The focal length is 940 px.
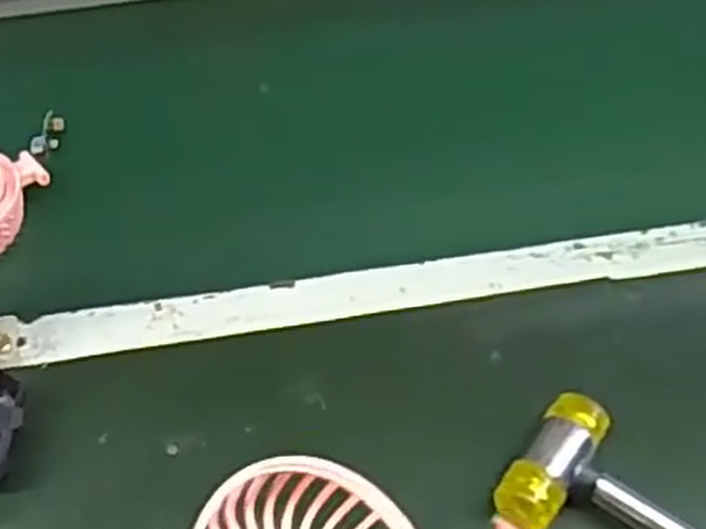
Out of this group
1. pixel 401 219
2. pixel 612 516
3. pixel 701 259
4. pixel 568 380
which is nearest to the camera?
pixel 612 516

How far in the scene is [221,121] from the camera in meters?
0.655

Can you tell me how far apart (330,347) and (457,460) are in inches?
3.34

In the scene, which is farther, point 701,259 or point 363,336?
point 701,259

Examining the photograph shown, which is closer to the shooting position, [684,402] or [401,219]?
[684,402]

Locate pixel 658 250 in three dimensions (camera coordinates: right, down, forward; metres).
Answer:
(0.165, -0.010, 0.548)

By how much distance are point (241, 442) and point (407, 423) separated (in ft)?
0.255

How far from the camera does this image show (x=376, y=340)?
1.594 ft

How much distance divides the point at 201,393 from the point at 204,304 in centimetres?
6.1

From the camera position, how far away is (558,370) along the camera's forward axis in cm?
46.9

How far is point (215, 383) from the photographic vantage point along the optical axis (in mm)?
464

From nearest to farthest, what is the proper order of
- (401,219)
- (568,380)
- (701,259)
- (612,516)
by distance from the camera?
1. (612,516)
2. (568,380)
3. (701,259)
4. (401,219)

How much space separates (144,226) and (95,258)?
0.041 m

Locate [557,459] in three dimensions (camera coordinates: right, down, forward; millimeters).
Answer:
(83, 80, 419)

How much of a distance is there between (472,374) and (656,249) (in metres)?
0.149

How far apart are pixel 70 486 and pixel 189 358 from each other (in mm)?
88

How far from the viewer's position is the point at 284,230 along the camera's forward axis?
64.0 centimetres

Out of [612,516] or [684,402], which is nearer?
[612,516]

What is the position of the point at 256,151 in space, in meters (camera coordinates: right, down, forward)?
(-0.068, -0.079, 0.653)

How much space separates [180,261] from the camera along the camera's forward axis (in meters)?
0.613

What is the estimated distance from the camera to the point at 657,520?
1.344 ft

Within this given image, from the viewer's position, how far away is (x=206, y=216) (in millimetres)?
630

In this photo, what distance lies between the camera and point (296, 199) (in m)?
0.649
